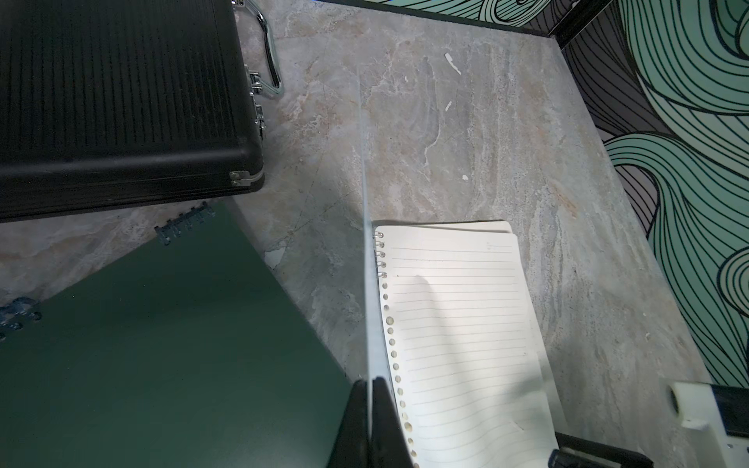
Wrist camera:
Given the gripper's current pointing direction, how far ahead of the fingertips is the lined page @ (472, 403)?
94 mm
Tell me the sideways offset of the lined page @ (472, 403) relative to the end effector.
right 98 mm
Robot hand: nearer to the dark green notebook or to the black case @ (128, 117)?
the dark green notebook
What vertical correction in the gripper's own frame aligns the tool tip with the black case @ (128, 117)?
up 76 mm
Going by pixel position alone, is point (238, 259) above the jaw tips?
yes
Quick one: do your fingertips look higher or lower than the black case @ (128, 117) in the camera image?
lower
